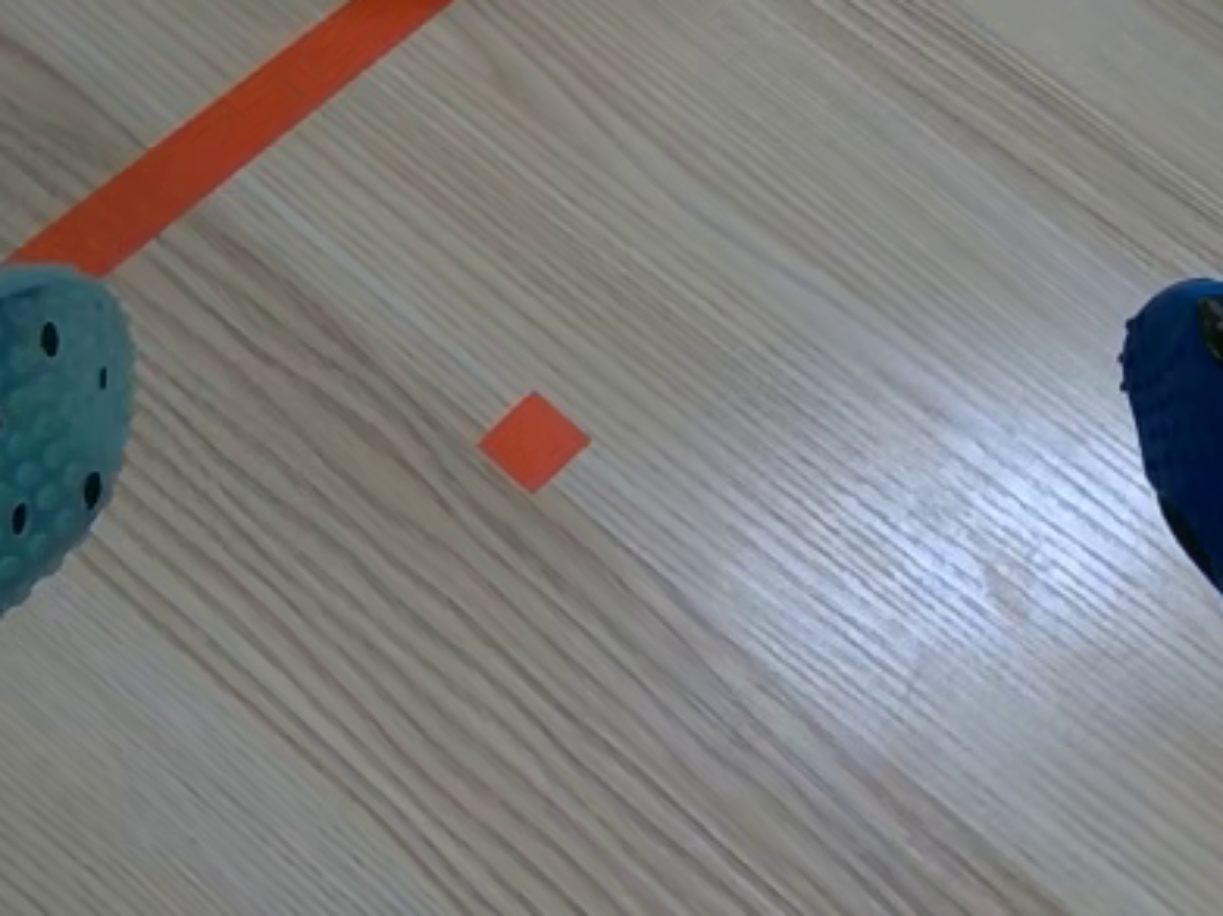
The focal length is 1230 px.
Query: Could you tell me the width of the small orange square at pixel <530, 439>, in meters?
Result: ~0.020 m
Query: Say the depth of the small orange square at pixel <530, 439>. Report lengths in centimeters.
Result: ~30.9 cm
